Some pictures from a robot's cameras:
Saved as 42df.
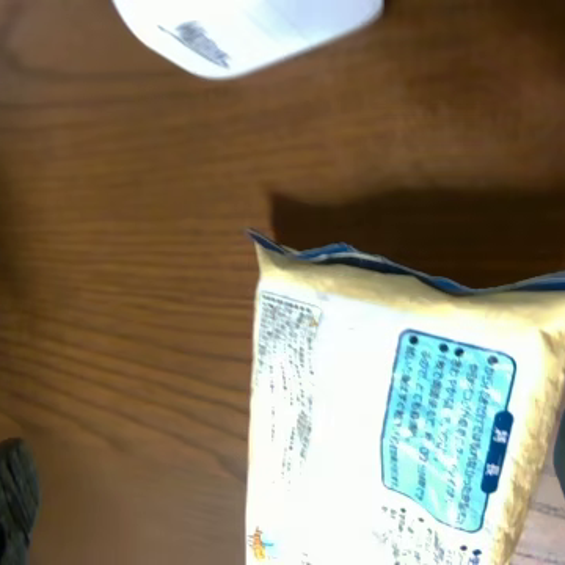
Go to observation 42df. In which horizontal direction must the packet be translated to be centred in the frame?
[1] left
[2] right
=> [1]
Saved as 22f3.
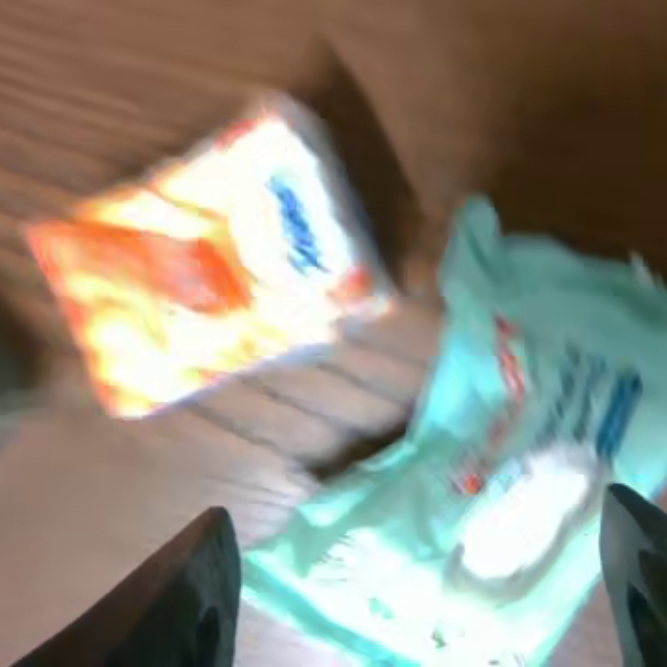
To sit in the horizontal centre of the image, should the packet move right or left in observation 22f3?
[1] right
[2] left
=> [1]
